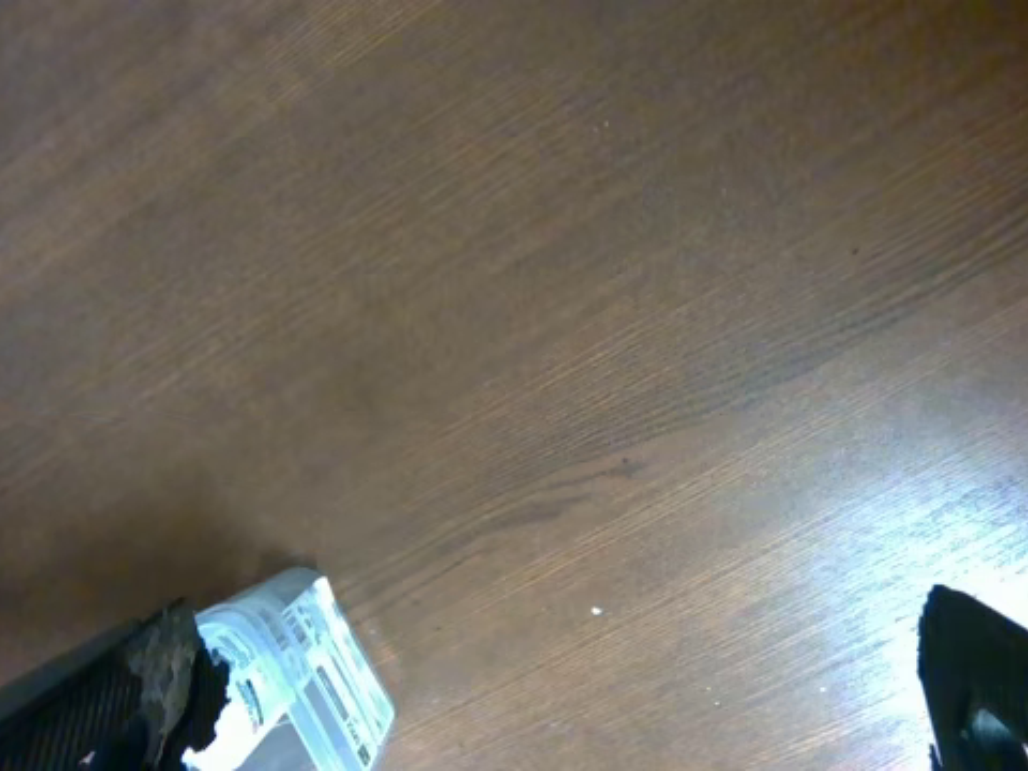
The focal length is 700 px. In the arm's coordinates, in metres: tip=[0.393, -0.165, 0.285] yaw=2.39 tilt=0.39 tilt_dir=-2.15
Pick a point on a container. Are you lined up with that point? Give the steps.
Container: pixel (309, 714)
Spot straight below the gripper: (572, 420)
Error right in the picture ≈ -0.118 m
Error up in the picture ≈ -0.129 m
Picture right, in the arm's axes = (cos(yaw), sin(yaw)) = (cos(2.39), sin(2.39)) = (-0.731, 0.683)
Picture up, in the arm's axes = (-sin(yaw), cos(yaw)) = (-0.683, -0.731)
Move = error right * picture right + error up * picture up = -0.118 * (-0.731, 0.683) + (-0.129) * (-0.683, -0.731) = (0.174, 0.014) m
Target = tip + move = (0.393, -0.165) + (0.174, 0.014) = (0.567, -0.151) m
Length of the move = sqrt(0.174^2 + 0.014^2) = 0.175 m
Lined up (within 0.02 m)? 0.175 >= 0.02, so no
